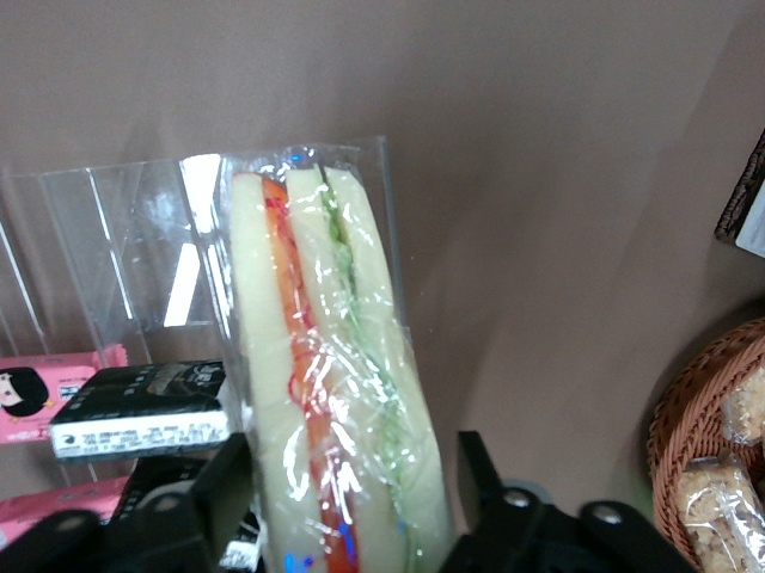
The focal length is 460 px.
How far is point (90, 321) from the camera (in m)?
0.325
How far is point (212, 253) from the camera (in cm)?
17.4
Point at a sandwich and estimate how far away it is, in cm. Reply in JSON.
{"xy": [349, 460], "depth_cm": 11.9}
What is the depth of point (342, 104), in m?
0.307
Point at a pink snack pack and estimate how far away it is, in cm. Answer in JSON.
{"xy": [38, 384], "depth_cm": 26.7}
